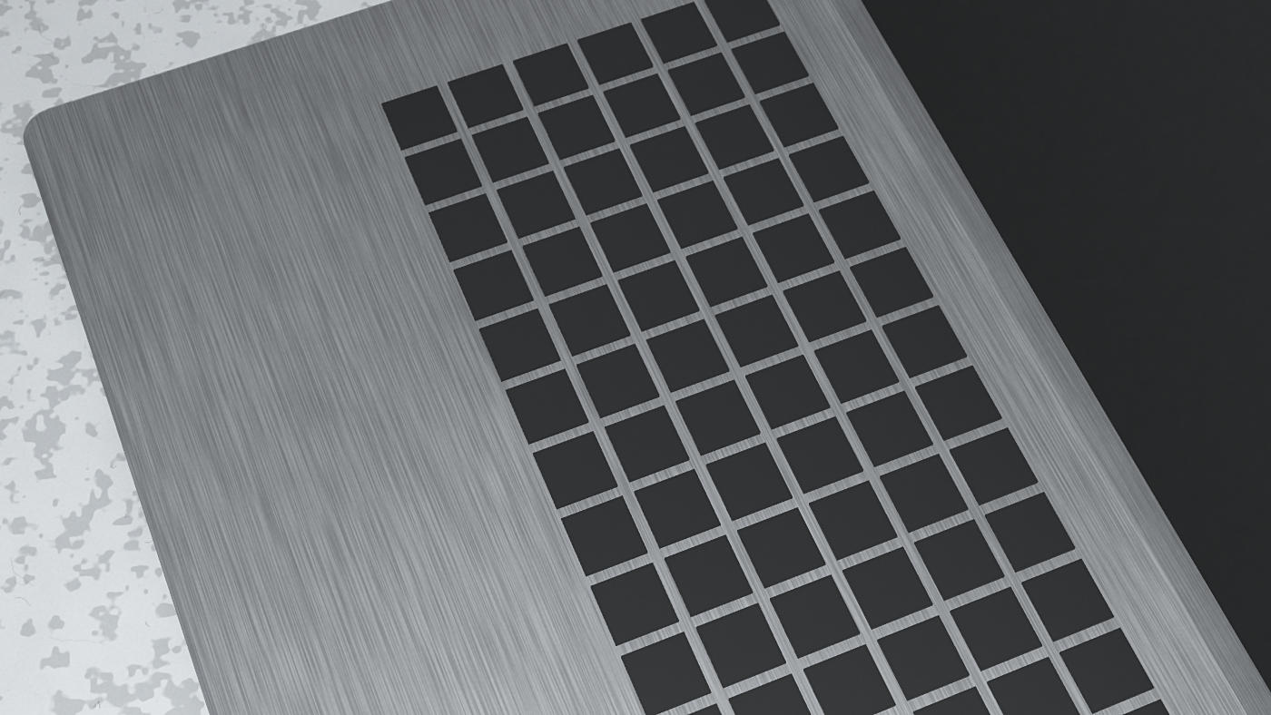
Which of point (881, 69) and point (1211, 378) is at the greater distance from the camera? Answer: point (881, 69)
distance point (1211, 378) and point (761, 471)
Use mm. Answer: 108 millimeters
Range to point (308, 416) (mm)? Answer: 507 millimeters
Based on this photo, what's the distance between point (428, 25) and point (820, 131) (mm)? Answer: 113 millimeters
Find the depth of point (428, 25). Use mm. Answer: 566 millimeters
